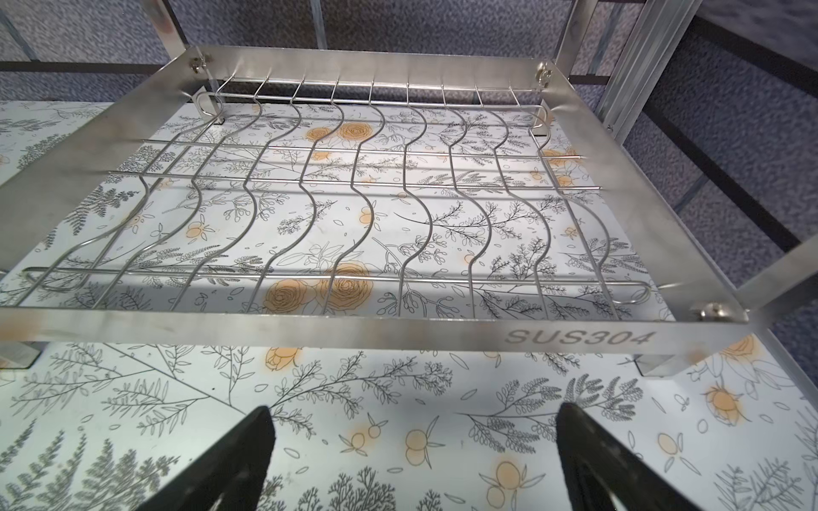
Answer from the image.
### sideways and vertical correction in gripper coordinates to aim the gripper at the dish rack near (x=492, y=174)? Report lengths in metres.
0.080 metres to the right, 0.027 metres up

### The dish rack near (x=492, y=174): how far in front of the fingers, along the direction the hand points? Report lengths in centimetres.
23.8 centimetres

